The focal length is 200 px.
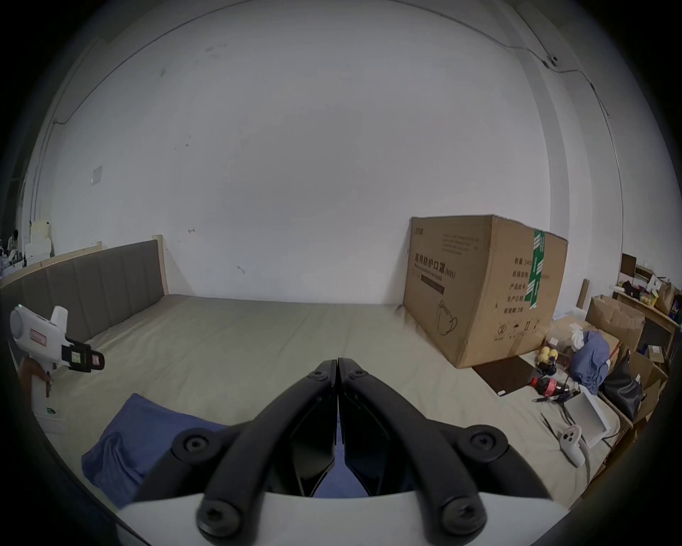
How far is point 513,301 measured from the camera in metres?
0.503

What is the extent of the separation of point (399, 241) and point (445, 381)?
75.3cm

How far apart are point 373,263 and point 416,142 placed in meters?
0.745

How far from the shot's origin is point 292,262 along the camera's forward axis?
105.2 centimetres

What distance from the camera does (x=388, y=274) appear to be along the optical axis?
1.106m

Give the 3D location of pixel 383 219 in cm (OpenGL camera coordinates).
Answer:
(22.6, 28.7, -103.1)

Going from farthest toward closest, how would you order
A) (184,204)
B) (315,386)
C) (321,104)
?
(184,204), (321,104), (315,386)

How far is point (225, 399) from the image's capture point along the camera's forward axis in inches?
15.20

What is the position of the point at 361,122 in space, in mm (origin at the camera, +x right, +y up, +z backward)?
(111, 817, -892)

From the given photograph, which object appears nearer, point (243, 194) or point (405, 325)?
point (405, 325)

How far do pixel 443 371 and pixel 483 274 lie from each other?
32.7 cm

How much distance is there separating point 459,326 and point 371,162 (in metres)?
0.876

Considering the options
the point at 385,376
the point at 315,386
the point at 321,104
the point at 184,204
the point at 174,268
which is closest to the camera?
the point at 315,386

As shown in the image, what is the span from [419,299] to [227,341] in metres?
0.848

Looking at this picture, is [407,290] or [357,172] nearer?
[357,172]

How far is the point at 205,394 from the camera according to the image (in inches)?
15.13

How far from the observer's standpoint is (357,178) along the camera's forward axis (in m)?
0.971

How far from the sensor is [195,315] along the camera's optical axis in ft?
2.582

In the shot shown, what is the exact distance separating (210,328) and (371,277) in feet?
2.736

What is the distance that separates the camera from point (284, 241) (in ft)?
3.354

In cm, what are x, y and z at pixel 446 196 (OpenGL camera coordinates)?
(61.1, 45.0, -101.5)

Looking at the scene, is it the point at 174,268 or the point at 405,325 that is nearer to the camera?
the point at 405,325

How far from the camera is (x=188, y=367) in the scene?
459 mm
